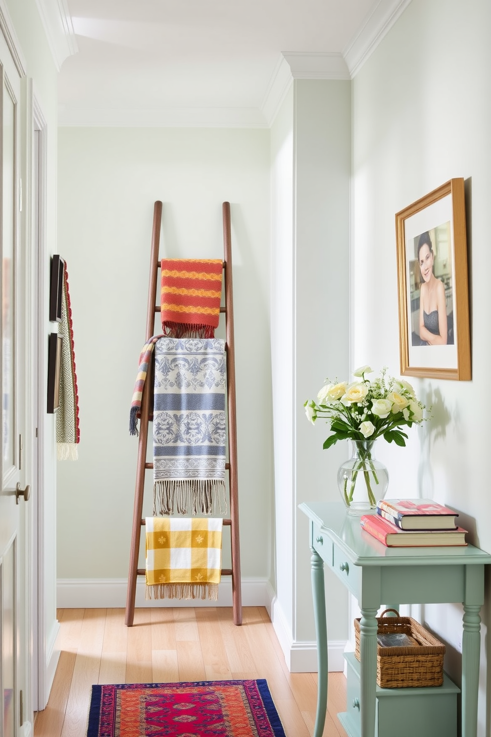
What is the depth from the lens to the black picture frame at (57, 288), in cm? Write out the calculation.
Edge pixels: (57, 254), (55, 321)
Real span across the line of sight ≈ 26.9 cm
Apparent span = √((57 − 55)² + (321 − 254)²) = 67 px
Focal length ≈ 710 px
Depth = focal length × real span / apparent span = 710 × 26.9 / 67 = 285.1 cm
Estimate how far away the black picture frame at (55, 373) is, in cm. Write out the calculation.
Edge pixels: (55, 333), (53, 413)
Real span across the line of sight ≈ 31.4 cm
Apparent span = √((55 − 53)² + (413 − 333)²) = 80 px
Depth = focal length × real span / apparent span = 710 × 31.4 / 80 = 278.7 cm
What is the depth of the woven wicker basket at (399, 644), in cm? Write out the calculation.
Edge pixels: (355, 648), (445, 648)
Real span across the line of sight ≈ 25.3 cm
Apparent span = 445 − 355 = 90 px
Depth = focal length × real span / apparent span = 710 × 25.3 / 90 = 199.6 cm
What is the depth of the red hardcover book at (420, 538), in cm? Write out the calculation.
Edge pixels: (361, 527), (467, 544)
Real span across the line of sight ≈ 28.0 cm
Apparent span = √((467 − 361)² + (544 − 527)²) = 107 px
Depth = focal length × real span / apparent span = 710 × 28.0 / 107 = 185.8 cm
